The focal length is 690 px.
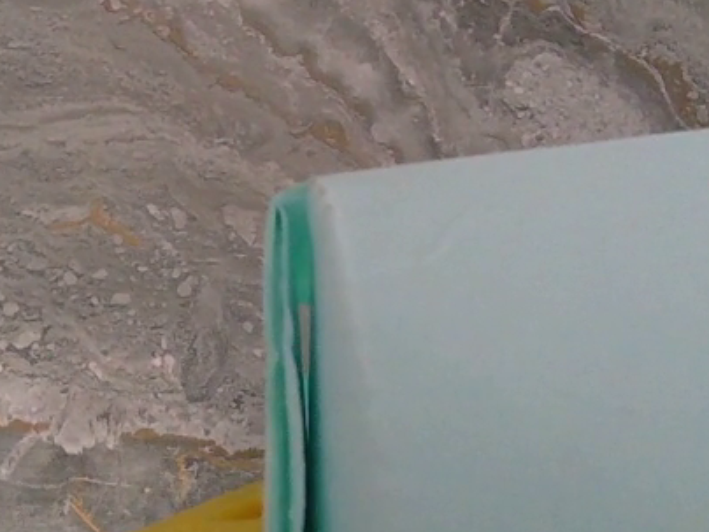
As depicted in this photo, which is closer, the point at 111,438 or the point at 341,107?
the point at 111,438

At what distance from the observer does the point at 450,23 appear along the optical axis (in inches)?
7.80

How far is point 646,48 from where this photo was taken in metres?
0.224

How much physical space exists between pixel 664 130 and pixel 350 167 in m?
0.108

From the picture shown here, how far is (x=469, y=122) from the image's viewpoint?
0.199 m

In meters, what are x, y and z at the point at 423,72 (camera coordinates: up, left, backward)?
(0.054, -0.019, -0.194)

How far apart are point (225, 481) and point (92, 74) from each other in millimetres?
104

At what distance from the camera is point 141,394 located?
0.531 feet

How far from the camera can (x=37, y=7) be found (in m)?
0.158

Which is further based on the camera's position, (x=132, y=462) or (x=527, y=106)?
(x=527, y=106)

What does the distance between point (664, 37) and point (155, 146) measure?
0.166 m

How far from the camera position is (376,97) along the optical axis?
188mm

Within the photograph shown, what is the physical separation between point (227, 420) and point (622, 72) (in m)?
0.160

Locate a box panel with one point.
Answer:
[581,401]

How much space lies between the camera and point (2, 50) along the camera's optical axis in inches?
6.07

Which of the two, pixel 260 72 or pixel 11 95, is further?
pixel 260 72

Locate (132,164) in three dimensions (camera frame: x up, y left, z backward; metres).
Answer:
(0.025, 0.054, -0.164)

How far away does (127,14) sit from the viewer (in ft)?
0.542
